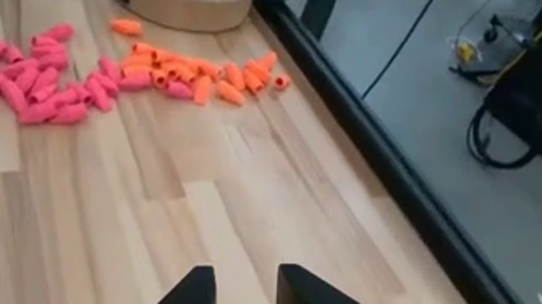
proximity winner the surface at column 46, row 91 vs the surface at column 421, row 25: the surface at column 46, row 91
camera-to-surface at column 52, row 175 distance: 30.2 cm
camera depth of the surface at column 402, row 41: 273.9 cm
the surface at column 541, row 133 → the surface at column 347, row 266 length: 196.6 cm
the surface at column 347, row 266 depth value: 33.0 cm
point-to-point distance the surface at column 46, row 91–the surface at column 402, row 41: 257.2 cm
